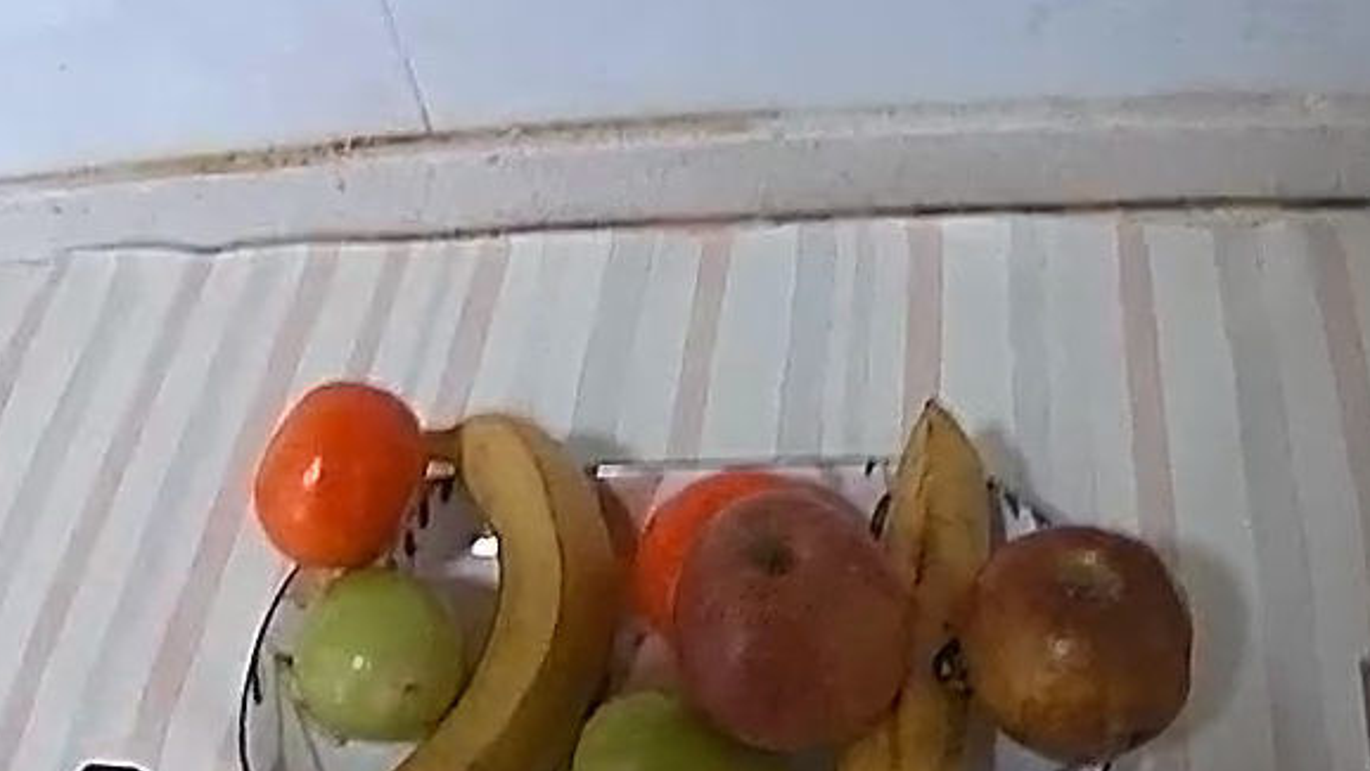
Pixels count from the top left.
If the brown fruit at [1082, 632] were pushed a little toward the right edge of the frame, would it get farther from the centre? Yes
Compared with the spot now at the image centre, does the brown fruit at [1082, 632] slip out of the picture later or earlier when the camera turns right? Later
